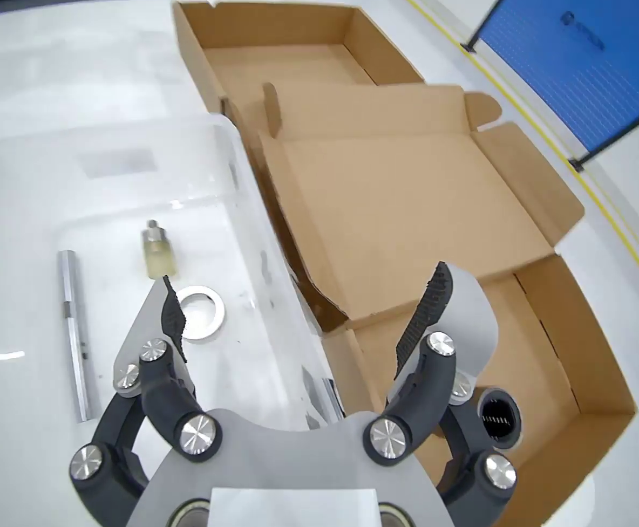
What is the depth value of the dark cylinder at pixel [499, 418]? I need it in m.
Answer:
0.23 meters.
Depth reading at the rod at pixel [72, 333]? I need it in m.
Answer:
0.21 meters.
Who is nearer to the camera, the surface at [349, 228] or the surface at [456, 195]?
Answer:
The surface at [349, 228].
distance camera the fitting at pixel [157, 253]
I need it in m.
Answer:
0.24 meters.
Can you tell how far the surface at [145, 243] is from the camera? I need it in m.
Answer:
0.24 meters.
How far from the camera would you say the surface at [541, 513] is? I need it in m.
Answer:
0.21 meters.
